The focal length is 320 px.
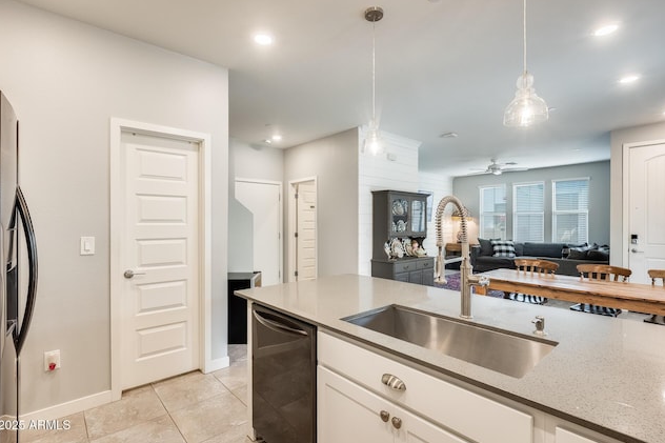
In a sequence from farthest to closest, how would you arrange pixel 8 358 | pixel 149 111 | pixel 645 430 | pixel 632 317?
pixel 632 317 > pixel 149 111 > pixel 8 358 > pixel 645 430

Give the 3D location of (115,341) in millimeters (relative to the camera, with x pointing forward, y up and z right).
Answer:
(2321, -862, -1564)

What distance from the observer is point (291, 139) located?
206 inches

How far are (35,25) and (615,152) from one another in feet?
21.6

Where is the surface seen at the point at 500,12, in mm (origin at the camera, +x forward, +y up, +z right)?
(2105, 1372, 1098)

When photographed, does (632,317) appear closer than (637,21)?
No

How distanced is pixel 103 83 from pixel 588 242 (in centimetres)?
932

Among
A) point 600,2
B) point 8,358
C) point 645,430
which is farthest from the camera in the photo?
point 600,2

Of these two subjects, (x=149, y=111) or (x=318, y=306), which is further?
(x=149, y=111)

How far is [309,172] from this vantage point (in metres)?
5.33

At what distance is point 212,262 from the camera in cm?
278

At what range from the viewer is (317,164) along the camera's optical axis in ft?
17.0

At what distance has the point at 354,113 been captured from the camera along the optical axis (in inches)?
158

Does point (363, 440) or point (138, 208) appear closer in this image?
point (363, 440)

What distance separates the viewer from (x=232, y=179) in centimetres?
522

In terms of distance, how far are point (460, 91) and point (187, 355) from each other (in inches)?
143

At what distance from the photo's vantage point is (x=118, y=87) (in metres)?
2.36

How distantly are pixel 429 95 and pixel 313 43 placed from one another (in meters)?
1.56

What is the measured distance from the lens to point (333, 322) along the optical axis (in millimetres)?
1404

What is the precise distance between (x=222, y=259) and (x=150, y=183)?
843 millimetres

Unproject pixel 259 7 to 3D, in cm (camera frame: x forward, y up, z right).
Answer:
(208, 139, -47)

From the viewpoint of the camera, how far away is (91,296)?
2248 mm

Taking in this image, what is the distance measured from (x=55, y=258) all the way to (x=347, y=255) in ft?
10.7
